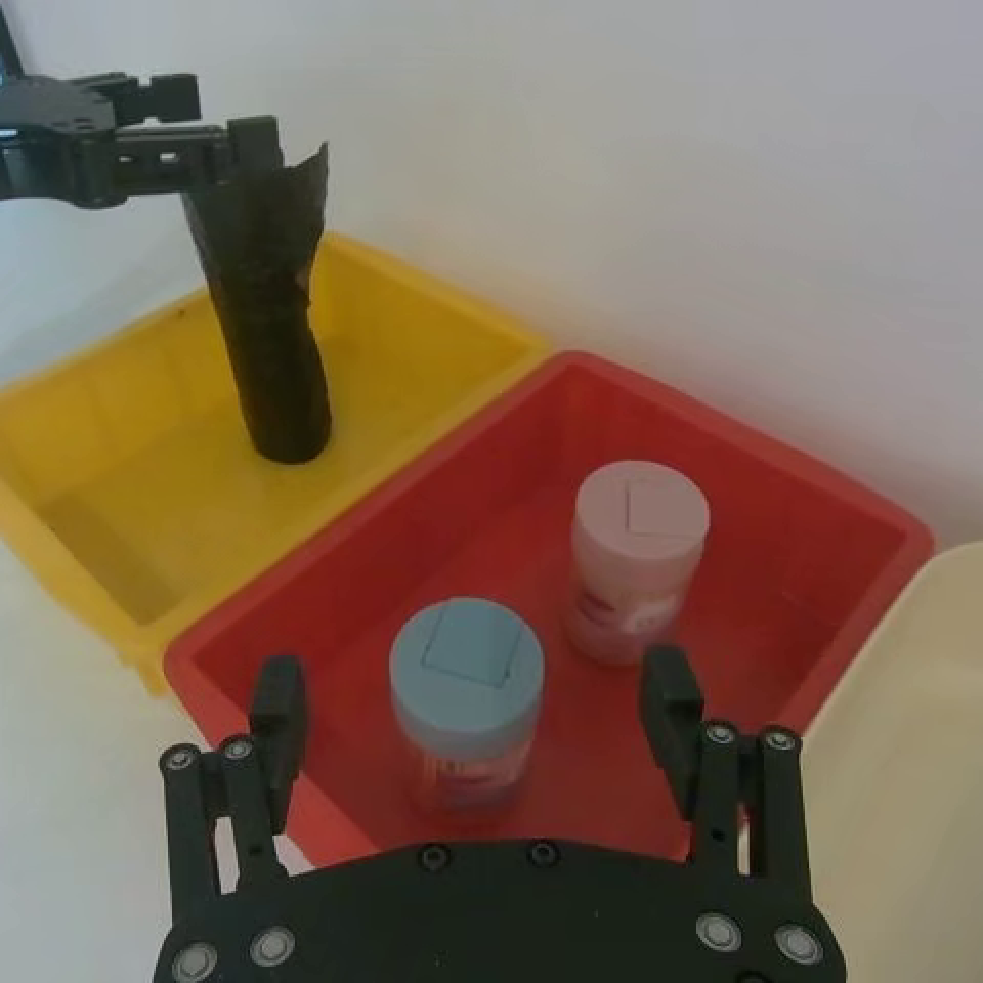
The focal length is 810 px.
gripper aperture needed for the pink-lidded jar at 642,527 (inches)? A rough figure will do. 2
